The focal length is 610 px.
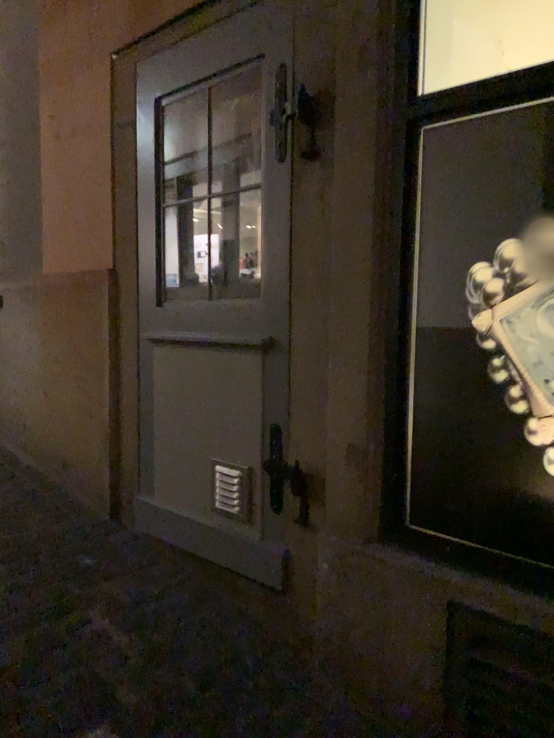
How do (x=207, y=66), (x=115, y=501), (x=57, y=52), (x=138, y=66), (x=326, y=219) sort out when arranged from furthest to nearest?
1. (x=57, y=52)
2. (x=115, y=501)
3. (x=138, y=66)
4. (x=207, y=66)
5. (x=326, y=219)

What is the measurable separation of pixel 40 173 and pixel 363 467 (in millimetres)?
2319

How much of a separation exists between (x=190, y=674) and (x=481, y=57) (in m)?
2.21

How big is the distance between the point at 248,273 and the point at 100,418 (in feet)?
3.52

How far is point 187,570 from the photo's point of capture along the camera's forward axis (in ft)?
7.62

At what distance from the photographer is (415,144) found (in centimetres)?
166

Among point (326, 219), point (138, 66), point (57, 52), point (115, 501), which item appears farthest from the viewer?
point (57, 52)

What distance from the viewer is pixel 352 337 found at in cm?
175

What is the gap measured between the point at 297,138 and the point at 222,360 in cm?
78

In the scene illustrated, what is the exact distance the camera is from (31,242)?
11.2 feet

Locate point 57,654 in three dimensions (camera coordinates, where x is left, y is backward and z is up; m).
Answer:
(0.64, -1.82, -0.87)

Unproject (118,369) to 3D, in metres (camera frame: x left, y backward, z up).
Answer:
(0.68, -2.66, -0.04)

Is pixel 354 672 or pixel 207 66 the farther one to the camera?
pixel 207 66

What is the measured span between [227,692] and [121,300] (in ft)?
5.21

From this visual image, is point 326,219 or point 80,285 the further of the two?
point 80,285

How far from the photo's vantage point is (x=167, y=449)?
7.98 feet

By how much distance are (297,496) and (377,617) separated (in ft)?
1.45

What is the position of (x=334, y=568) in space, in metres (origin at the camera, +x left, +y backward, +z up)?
(-0.17, -1.79, -0.60)

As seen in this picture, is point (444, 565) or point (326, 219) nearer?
point (444, 565)

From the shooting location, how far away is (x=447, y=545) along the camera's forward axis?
162 centimetres

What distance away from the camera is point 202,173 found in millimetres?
2326

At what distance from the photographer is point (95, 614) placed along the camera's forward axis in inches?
79.4

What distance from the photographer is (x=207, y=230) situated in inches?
90.1
